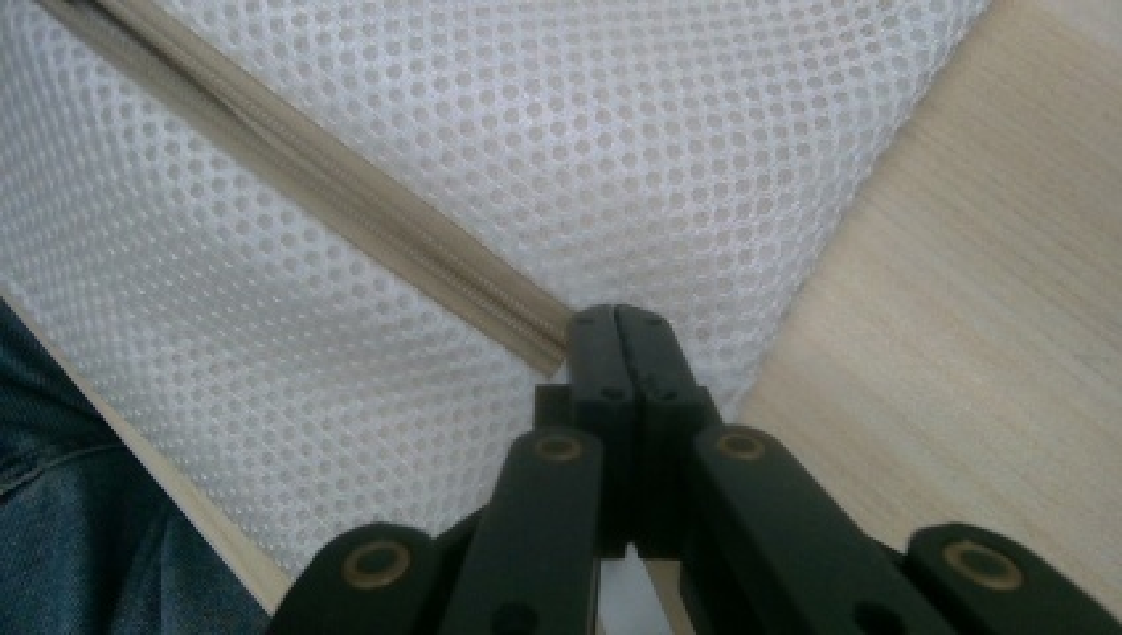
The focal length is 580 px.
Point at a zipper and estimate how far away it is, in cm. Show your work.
Position in the image: (258, 128)
Edges: (289, 197), (333, 138)
Size in the image = √((333 - 289)² + (197 - 138)²) = 74 px
Physical size ≈ 1.5 cm
Depth = focal length · physical size / size in the image = 580 · 1.5 / 74 = 11.8 cm
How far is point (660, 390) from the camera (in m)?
0.071
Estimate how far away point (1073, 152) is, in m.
0.108
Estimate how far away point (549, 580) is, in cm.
4.8
